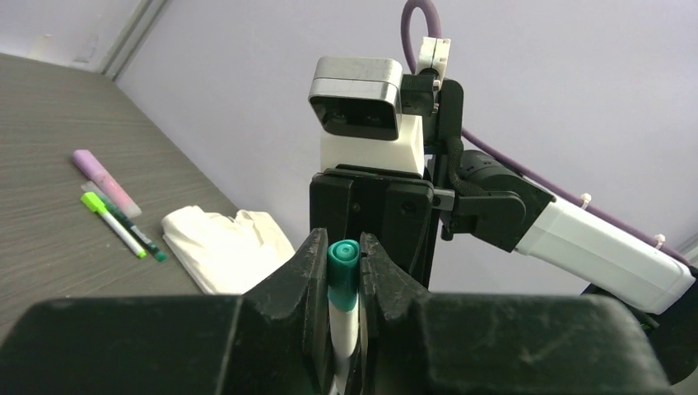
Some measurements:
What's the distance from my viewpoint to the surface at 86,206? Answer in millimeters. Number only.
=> 433
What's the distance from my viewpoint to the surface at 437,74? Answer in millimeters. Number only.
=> 175
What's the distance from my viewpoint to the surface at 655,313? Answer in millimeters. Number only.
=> 321
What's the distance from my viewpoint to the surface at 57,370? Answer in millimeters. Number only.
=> 30
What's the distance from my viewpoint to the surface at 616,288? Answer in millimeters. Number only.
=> 313
